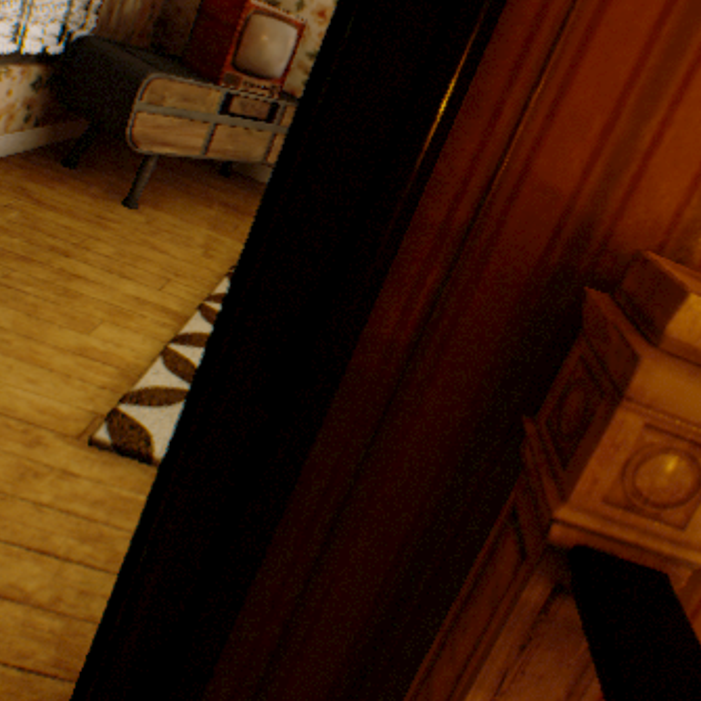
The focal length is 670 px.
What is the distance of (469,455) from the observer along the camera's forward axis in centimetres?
114

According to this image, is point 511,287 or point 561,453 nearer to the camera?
point 561,453

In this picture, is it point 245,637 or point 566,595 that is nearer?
point 566,595

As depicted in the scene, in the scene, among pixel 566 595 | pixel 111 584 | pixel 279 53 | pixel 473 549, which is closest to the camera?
pixel 566 595

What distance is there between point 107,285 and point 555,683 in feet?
10.8

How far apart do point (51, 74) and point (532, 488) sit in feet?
16.5

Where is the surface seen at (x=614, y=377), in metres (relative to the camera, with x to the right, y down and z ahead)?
(0.32, 0.03, 0.79)

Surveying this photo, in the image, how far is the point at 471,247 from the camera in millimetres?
991

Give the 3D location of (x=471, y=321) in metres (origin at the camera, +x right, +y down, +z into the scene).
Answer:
(0.19, -0.05, 1.04)

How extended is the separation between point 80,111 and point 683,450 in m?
4.79

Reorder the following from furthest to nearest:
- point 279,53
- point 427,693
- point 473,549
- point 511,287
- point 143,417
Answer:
point 279,53 > point 143,417 > point 473,549 > point 427,693 > point 511,287

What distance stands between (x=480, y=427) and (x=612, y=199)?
1.41 ft

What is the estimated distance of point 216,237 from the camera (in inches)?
194

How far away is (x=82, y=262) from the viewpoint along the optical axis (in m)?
3.88

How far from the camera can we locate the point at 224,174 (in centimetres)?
635

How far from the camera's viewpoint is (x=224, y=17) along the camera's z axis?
4689mm

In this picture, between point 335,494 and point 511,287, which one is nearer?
point 511,287

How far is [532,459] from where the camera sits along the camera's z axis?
97 cm

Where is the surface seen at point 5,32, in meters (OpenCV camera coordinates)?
(-12.82, -12.17, 26.09)

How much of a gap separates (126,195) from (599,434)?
4758 mm

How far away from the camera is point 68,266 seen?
378 centimetres

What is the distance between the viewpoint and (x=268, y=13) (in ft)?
15.6

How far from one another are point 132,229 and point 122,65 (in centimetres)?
106
